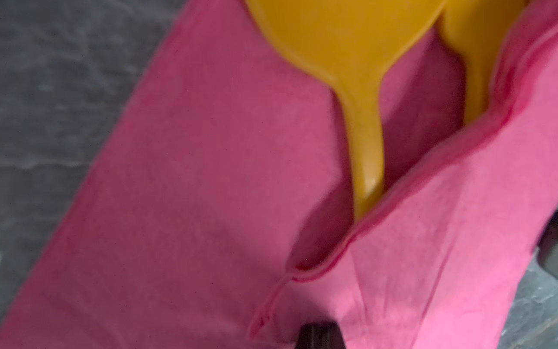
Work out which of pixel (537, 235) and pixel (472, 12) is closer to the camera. pixel (472, 12)
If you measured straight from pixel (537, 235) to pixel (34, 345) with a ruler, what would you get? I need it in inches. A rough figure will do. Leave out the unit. 5
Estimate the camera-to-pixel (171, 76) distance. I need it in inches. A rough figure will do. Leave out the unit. 2
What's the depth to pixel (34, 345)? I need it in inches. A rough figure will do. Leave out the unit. 3
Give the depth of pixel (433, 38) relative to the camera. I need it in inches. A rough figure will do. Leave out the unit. 2
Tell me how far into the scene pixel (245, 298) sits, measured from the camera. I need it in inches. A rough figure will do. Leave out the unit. 3
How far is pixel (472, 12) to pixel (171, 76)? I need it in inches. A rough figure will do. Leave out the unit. 2
